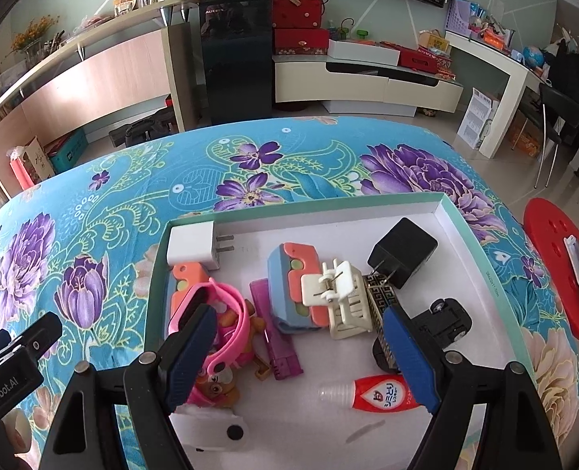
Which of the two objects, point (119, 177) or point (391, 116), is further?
point (391, 116)

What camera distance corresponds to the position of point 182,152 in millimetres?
315

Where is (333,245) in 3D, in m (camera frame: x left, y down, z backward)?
(-0.040, 0.009, -0.222)

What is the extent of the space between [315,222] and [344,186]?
0.070 metres

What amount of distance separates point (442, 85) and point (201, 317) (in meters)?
1.790

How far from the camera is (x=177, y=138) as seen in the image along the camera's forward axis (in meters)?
0.338

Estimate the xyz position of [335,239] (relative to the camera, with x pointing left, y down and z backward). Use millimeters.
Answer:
(-43, 4, -226)

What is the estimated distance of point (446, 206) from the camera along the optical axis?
0.230m

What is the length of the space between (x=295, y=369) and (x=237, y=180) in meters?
0.212

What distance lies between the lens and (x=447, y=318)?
138mm

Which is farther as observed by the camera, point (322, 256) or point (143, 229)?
point (143, 229)

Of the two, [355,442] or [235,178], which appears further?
[235,178]

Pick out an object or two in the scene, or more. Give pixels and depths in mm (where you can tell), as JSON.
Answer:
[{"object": "shallow teal-rimmed tray", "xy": [477, 255], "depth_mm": 188}, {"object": "red glue bottle", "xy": [380, 394], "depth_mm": 125}, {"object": "black toy car", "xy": [445, 323], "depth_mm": 136}, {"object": "red stool", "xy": [554, 255]}, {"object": "purple comb", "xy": [272, 329], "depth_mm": 162}, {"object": "black charger", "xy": [404, 247], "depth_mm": 183}]

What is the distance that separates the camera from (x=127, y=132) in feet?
2.638

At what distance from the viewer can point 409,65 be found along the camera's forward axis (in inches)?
44.26

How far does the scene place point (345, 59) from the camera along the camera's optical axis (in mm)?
1058

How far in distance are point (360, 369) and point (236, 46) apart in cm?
121.2

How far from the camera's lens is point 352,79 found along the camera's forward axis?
3.607 ft
